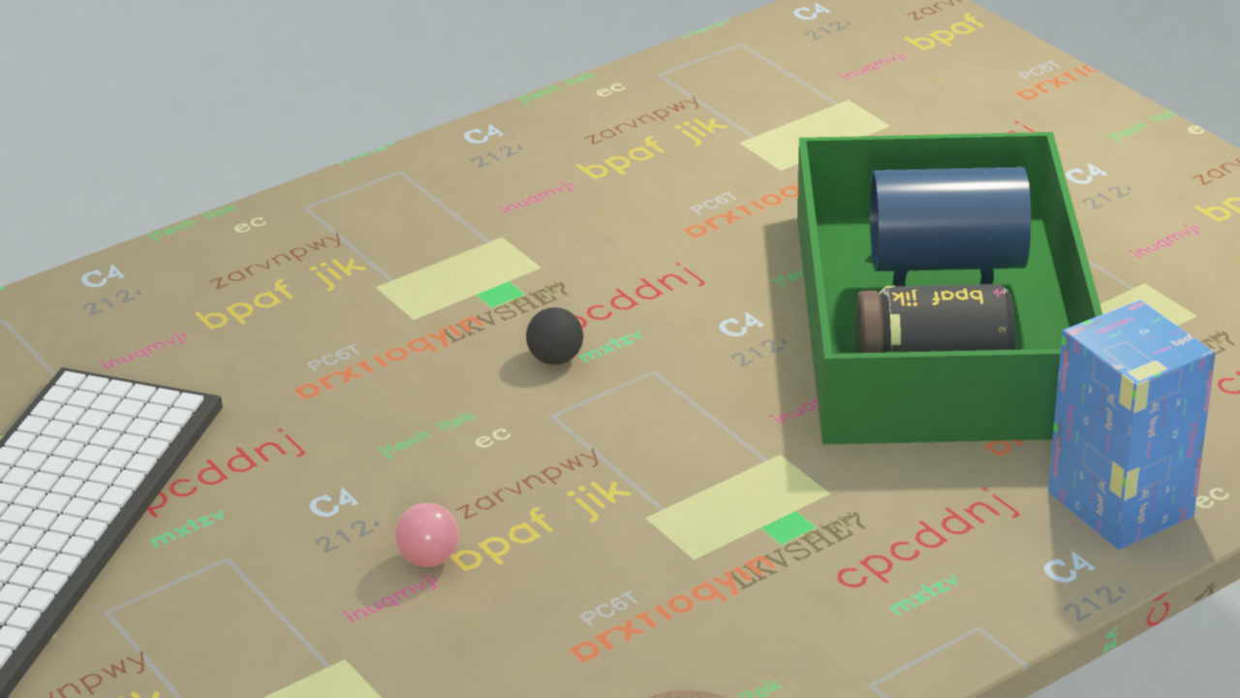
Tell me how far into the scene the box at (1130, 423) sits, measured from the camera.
1.71 meters
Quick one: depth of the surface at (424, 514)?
1.75 meters
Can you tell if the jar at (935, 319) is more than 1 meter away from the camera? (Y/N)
Y
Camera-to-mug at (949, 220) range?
1.93 meters
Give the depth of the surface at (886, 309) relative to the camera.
1.88 meters
